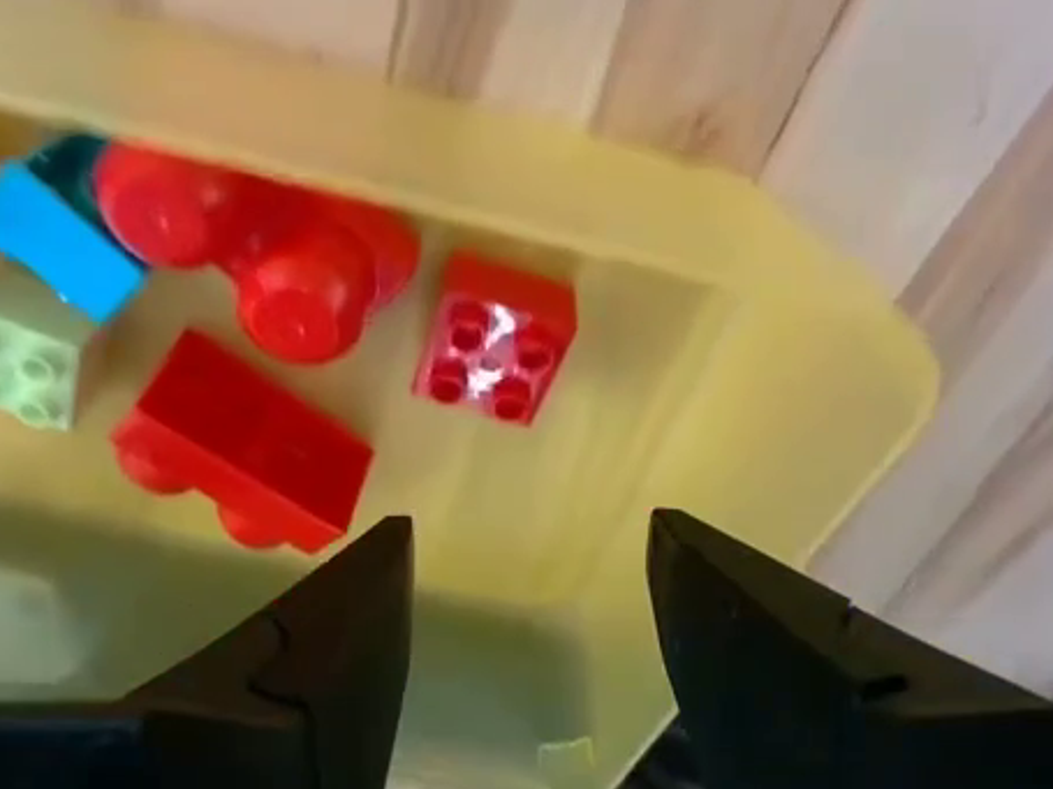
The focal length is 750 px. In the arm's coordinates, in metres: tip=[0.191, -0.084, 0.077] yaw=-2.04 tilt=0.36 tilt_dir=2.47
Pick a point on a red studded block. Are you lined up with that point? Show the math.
Red studded block: pixel (501, 336)
Going straight down, the gripper lands at: (535, 270)
Gap right in the image ≈ -0.007 m
Gap up in the image ≈ -0.010 m
Image right, in the arm's axes = (cos(yaw), sin(yaw)) = (cos(-2.04), sin(-2.04)) = (-0.452, -0.892)
Image up, in the arm's axes = (-sin(yaw), cos(yaw)) = (0.892, -0.452)
Move = gap right · image right + gap up · image up = -0.007 · (-0.452, -0.892) + (-0.010) · (0.892, -0.452) = (-0.006, 0.011) m
New position = tip + move = (0.191, -0.084) + (-0.006, 0.011) = (0.185, -0.073) m
Distance to move = √((-0.006)² + 0.011²) = 0.013 m
Lined up (within 0.02 m)? 0.013 < 0.02, so yes
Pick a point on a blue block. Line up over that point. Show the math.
Blue block: pixel (33, 216)
Going straight down, the gripper lands at: (535, 270)
Gap right in the image ≈ -0.100 m
Gap up in the image ≈ 0.021 m
Image right, in the arm's axes = (cos(yaw), sin(yaw)) = (cos(-2.04), sin(-2.04)) = (-0.452, -0.892)
Image up, in the arm's axes = (-sin(yaw), cos(yaw)) = (0.892, -0.452)
Move = gap right · image right + gap up · image up = -0.100 · (-0.452, -0.892) + 0.021 · (0.892, -0.452) = (0.064, 0.080) m
New position = tip + move = (0.191, -0.084) + (0.064, 0.080) = (0.255, -0.004) m
Distance to move = √(0.064² + 0.080²) = 0.102 m
Already lined up (within 0.02 m)? 0.102 ≥ 0.02, so no
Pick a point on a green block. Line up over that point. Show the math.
Green block: pixel (19, 336)
Going straight down, the gripper lands at: (535, 270)
Gap right in the image ≈ -0.124 m
Gap up in the image ≈ -0.017 m
Image right, in the arm's axes = (cos(yaw), sin(yaw)) = (cos(-2.04), sin(-2.04)) = (-0.452, -0.892)
Image up, in the arm's axes = (-sin(yaw), cos(yaw)) = (0.892, -0.452)
Move = gap right · image right + gap up · image up = -0.124 · (-0.452, -0.892) + (-0.017) · (0.892, -0.452) = (0.041, 0.118) m
New position = tip + move = (0.191, -0.084) + (0.041, 0.118) = (0.232, 0.034) m
Distance to move = √(0.041² + 0.118²) = 0.125 m
Already lined up (within 0.02 m)? 0.125 ≥ 0.02, so no
